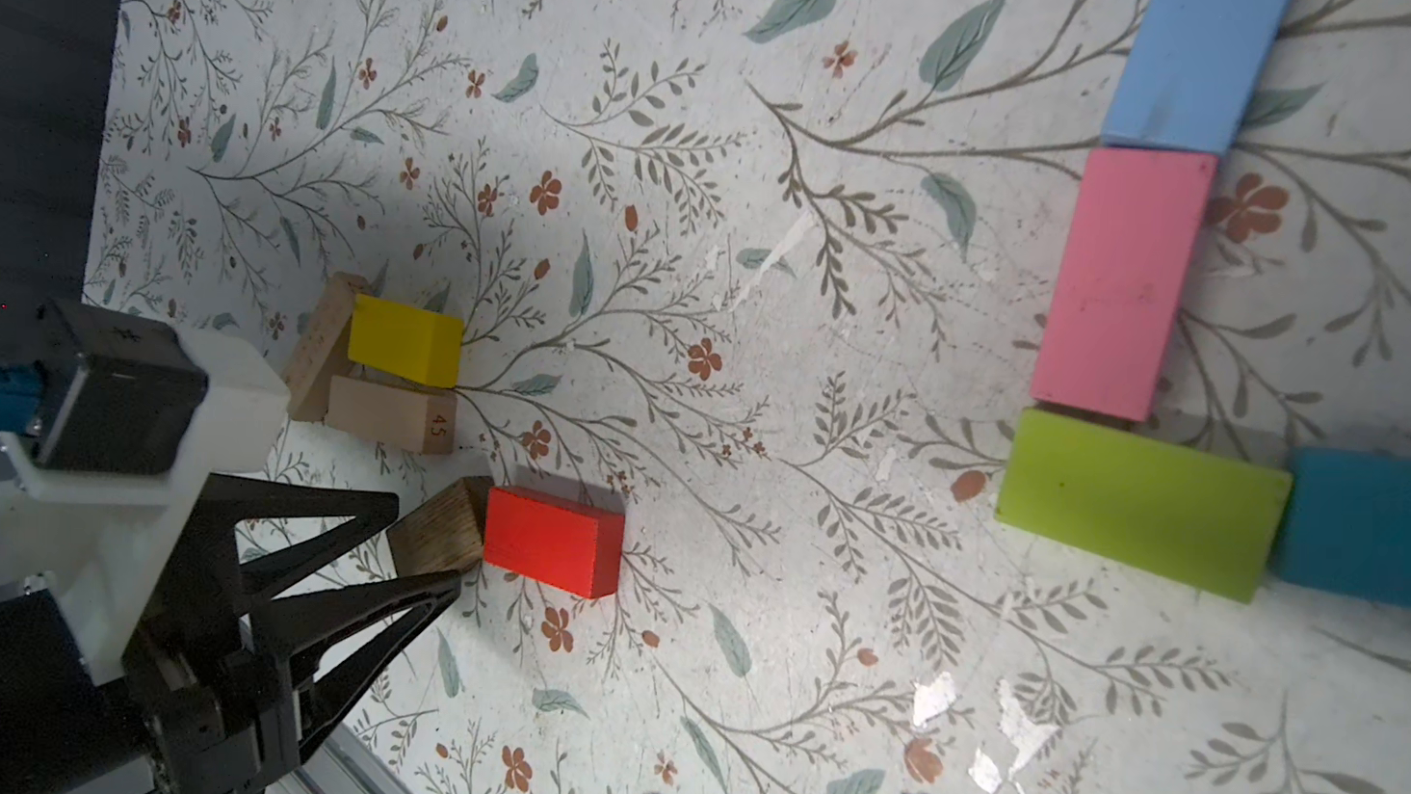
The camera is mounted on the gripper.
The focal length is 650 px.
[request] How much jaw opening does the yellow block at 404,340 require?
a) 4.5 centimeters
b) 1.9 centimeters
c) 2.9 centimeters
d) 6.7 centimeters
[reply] c
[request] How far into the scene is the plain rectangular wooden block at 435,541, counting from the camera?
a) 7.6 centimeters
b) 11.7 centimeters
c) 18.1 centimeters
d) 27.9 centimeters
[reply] d
